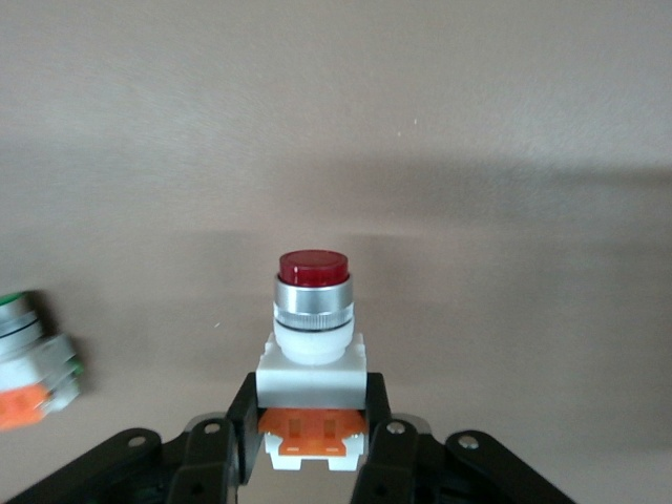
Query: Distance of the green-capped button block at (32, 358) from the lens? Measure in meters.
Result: 0.196 metres
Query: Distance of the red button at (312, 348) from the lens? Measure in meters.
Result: 0.135 metres
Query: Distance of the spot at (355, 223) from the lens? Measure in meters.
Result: 0.210 metres
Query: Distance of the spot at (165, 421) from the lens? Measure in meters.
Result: 0.234 metres
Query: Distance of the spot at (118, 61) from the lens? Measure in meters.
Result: 0.188 metres
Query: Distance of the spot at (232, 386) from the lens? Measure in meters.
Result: 0.230 metres
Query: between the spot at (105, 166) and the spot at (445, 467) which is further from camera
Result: The spot at (105, 166)
